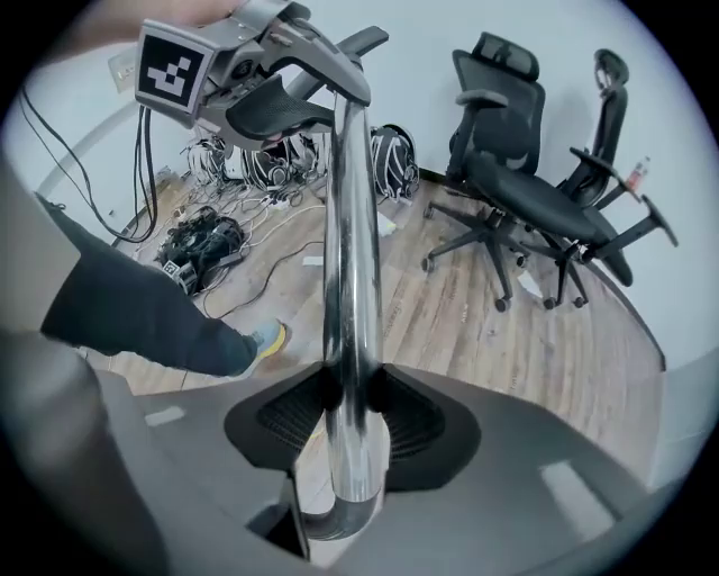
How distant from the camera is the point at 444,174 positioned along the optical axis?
3.519 ft

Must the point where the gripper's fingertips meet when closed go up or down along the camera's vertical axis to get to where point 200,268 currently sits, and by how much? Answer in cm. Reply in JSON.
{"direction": "up", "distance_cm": 13.3}

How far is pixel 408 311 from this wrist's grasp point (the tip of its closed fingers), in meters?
0.601

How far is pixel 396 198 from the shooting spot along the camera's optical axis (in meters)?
0.999

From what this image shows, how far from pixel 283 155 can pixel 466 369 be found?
1658 millimetres

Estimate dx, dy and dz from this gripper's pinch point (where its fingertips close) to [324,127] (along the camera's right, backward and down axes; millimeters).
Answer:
(-27, -33, -215)

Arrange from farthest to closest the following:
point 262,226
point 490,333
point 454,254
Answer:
point 262,226 > point 454,254 > point 490,333

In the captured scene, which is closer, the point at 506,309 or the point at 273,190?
the point at 506,309

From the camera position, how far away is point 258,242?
0.869m

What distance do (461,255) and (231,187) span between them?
6.269 feet

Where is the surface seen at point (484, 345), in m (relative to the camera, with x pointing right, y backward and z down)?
(0.516, -0.577, 0.253)

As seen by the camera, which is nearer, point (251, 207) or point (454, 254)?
point (454, 254)

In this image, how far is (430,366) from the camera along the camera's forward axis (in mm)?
556

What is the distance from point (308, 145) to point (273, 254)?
97.5 centimetres

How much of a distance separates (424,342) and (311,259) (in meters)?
0.612

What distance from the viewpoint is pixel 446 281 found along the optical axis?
726 millimetres

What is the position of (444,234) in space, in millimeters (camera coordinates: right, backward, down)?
(485, -875, -274)

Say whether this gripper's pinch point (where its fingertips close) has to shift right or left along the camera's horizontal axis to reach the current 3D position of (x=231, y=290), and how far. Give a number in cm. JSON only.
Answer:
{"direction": "left", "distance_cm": 60.2}

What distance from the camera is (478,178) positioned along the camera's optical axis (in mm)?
399

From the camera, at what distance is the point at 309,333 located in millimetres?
627

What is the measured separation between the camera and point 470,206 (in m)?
1.019

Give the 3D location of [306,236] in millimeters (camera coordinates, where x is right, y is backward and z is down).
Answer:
(-273, -876, -250)

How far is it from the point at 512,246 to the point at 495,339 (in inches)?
19.91

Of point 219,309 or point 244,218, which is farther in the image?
point 244,218

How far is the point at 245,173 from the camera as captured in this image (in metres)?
1.048

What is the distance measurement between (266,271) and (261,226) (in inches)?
14.34

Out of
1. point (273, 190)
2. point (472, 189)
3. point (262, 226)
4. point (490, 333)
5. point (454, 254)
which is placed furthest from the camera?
point (273, 190)
